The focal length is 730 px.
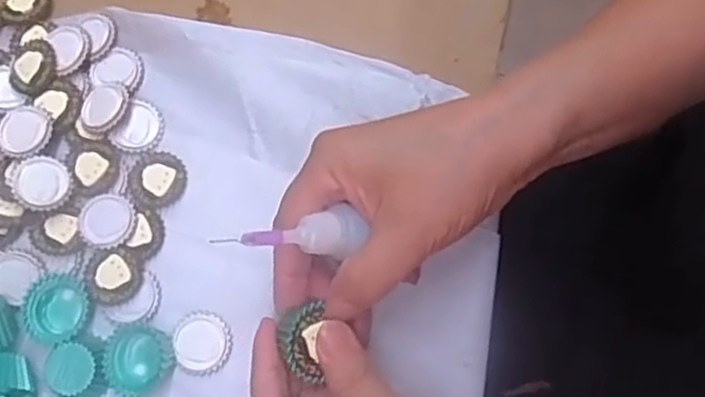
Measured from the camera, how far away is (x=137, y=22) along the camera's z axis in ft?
1.217

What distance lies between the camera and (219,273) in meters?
0.351

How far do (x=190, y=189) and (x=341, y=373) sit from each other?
12.3cm

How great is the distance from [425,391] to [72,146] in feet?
0.693

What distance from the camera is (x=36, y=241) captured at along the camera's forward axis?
0.344 m

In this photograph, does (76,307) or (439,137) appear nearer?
(439,137)

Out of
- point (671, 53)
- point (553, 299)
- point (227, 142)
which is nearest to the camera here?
point (671, 53)

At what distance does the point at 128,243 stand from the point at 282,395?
0.110 metres

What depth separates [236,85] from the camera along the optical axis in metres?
0.362

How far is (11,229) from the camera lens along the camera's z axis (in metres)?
0.348

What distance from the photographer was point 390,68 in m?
0.367

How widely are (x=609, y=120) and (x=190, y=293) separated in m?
0.207

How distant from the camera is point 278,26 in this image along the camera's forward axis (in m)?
0.378

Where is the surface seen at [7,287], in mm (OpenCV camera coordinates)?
(-168, 43, 342)

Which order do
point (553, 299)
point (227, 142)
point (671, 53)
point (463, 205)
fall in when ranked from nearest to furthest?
point (463, 205), point (671, 53), point (227, 142), point (553, 299)

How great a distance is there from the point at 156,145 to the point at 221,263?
0.069 m

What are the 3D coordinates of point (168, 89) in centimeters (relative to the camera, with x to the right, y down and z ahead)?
(-9.5, -5.6, 36.7)

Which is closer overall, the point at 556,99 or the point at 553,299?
the point at 556,99

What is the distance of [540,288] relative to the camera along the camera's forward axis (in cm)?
55.2

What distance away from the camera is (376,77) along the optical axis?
0.364 meters

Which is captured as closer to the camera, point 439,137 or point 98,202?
point 439,137

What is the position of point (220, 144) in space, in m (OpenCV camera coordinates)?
(-0.067, -0.027, 0.362)

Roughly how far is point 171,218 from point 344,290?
0.109m
